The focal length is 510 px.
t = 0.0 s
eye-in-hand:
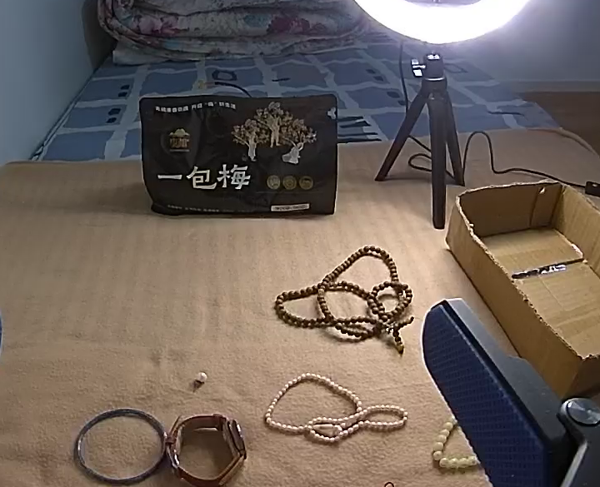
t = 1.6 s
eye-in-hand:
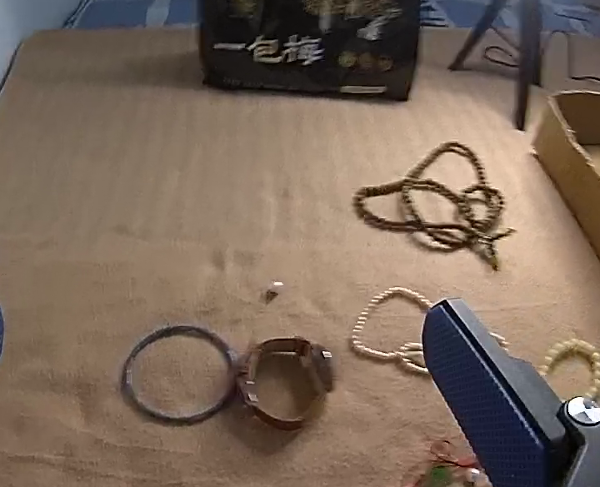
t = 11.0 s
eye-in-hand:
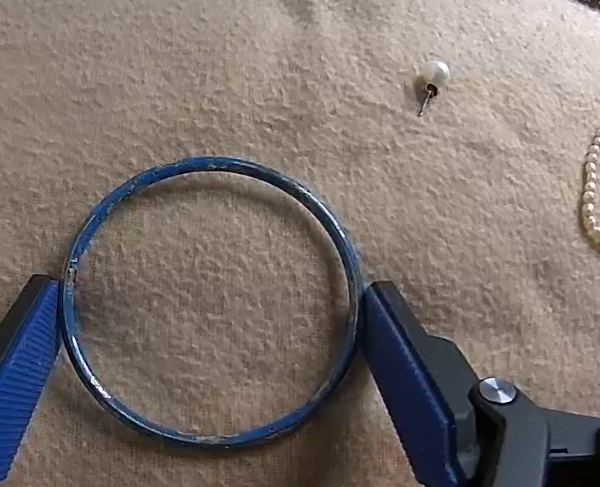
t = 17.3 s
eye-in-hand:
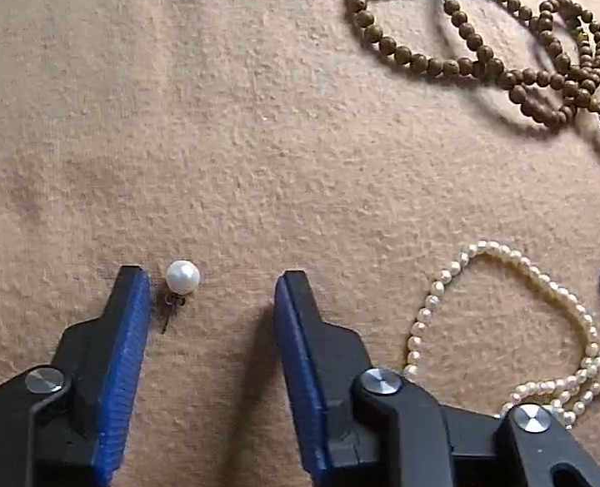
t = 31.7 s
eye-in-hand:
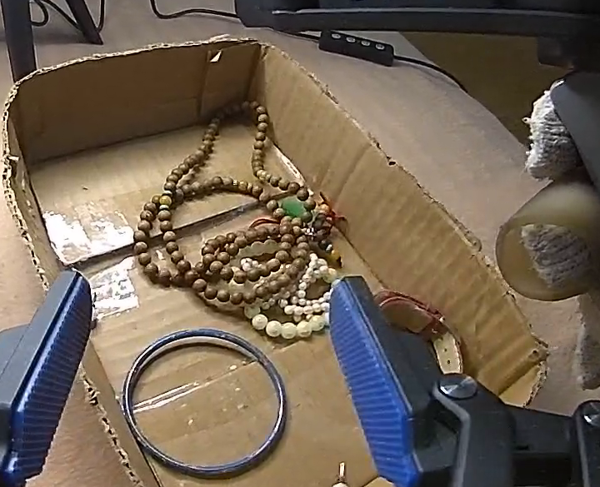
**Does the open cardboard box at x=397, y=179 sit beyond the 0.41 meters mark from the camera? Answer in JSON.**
{"estimate": false}

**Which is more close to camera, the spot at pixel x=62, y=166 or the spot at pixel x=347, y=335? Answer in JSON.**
{"estimate": "spot at pixel x=347, y=335"}

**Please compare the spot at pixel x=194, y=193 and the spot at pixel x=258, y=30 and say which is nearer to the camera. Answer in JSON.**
{"estimate": "spot at pixel x=194, y=193"}

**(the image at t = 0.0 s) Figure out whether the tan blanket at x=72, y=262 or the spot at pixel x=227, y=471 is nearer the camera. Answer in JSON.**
{"estimate": "spot at pixel x=227, y=471"}

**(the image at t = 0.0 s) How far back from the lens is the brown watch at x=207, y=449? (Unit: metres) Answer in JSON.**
{"estimate_m": 0.364}

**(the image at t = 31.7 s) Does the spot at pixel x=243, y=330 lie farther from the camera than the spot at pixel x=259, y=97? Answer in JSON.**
{"estimate": false}

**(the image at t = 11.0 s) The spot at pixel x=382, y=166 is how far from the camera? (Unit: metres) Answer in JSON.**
{"estimate_m": 0.139}

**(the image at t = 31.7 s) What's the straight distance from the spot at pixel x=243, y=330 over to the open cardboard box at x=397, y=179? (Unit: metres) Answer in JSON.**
{"estimate_m": 0.109}

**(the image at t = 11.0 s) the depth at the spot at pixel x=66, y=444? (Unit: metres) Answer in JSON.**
{"estimate_m": 0.102}

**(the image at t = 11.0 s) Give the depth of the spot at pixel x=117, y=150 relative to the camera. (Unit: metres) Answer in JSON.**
{"estimate_m": 0.124}

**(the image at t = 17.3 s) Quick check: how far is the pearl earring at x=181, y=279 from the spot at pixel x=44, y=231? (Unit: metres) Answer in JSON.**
{"estimate_m": 0.039}

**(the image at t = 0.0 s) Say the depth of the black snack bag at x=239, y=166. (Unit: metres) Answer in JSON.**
{"estimate_m": 0.607}

